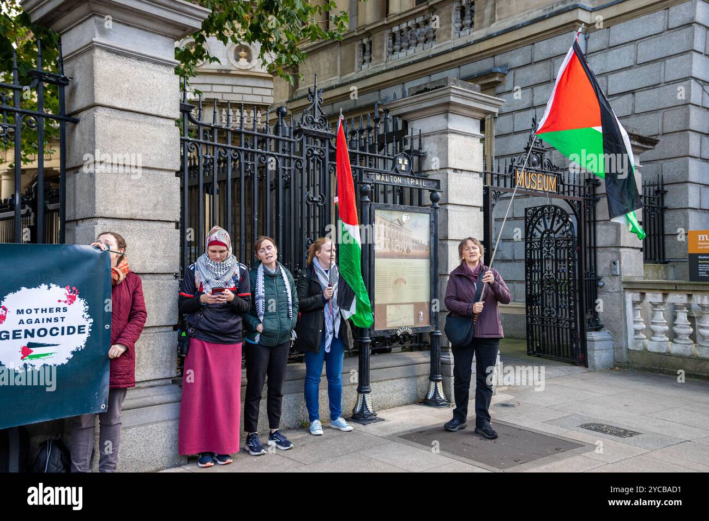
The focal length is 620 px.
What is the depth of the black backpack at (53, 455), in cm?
460.5
